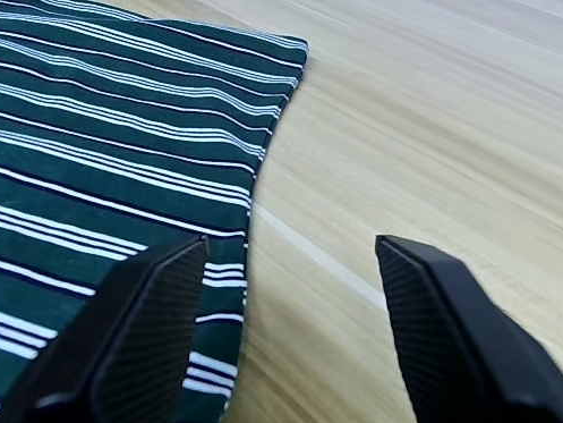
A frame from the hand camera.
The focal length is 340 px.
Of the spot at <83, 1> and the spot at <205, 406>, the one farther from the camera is the spot at <83, 1>.
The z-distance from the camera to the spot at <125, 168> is 6 in.
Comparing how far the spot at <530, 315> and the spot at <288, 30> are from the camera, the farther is the spot at <288, 30>.
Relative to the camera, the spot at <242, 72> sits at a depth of 9 in.
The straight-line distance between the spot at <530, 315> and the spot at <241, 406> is 4 in.
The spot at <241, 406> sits 4 in from the camera.
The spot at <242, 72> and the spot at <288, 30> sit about 3 in from each other.
